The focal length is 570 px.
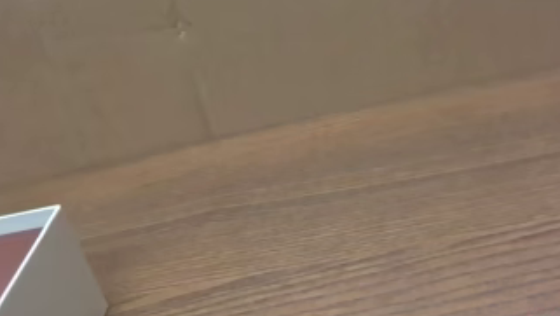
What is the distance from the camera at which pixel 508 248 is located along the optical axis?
1.252 feet

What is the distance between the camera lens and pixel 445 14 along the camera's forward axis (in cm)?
58.3

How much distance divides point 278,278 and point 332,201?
0.323 feet

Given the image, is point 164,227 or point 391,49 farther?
point 391,49

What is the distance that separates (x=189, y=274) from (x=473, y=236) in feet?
0.684

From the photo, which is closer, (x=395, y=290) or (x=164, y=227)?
(x=395, y=290)

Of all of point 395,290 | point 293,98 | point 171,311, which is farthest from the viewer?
point 293,98

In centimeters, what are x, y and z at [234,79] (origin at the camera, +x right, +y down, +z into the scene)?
(-5.0, -8.6, 61.4)

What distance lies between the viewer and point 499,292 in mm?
349

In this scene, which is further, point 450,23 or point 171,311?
point 450,23

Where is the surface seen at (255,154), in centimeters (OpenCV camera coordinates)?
(-2.7, -0.4, 59.5)

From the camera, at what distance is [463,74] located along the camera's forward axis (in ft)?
2.009

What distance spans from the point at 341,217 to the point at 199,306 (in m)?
0.133

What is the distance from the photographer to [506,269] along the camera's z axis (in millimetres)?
364

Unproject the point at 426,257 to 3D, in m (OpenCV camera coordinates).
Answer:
(0.099, 0.067, 0.392)

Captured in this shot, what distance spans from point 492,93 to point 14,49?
1.668 ft

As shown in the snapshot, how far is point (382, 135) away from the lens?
1.852 ft

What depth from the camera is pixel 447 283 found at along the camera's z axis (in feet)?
1.200

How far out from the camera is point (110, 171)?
0.641 meters

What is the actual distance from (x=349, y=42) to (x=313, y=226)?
229mm

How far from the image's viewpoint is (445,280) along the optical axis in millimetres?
368

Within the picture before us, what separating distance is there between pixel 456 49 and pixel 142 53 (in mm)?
332

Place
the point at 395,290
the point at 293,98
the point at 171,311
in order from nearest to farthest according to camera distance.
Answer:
the point at 395,290
the point at 171,311
the point at 293,98
